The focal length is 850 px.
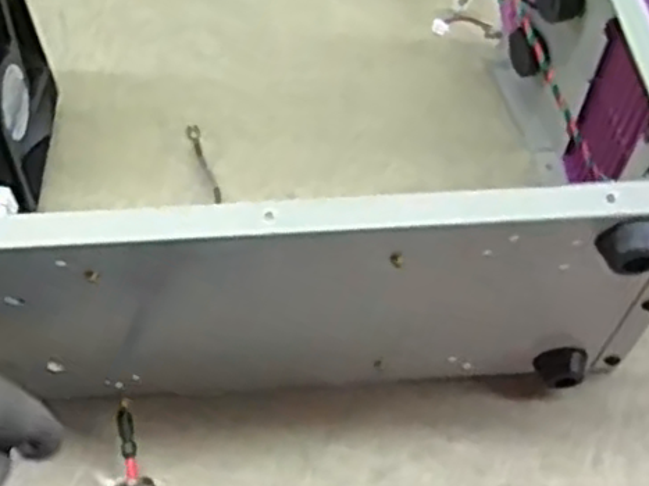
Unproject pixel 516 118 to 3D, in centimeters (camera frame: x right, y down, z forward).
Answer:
(12.0, -7.8, 53.1)

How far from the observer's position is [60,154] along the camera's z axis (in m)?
0.516

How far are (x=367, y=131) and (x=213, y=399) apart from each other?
193mm

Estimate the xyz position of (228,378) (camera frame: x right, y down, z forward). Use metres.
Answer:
(-0.050, 0.069, 0.444)

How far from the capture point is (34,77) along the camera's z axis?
0.489 metres

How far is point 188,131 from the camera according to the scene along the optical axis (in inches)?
20.94

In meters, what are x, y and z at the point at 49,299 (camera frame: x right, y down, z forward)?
(-0.142, 0.029, 0.436)

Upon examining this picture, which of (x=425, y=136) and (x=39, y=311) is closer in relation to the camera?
(x=39, y=311)

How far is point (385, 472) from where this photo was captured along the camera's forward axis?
1.379ft

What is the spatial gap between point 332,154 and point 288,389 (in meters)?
0.153

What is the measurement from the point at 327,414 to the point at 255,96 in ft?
0.722

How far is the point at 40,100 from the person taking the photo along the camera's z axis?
502 mm

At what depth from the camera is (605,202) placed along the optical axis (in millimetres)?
324

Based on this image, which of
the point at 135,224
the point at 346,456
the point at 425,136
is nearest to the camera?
the point at 135,224

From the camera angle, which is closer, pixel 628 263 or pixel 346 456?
pixel 628 263

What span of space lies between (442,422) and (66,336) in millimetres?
196

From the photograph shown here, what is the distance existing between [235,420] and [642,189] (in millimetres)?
229

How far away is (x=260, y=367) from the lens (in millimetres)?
443

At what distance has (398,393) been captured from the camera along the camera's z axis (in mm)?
437

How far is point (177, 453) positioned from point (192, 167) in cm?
17.3

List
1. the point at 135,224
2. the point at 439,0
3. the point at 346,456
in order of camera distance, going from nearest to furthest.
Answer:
the point at 135,224 < the point at 346,456 < the point at 439,0

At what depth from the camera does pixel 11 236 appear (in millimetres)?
320

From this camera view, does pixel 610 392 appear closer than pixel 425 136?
Yes
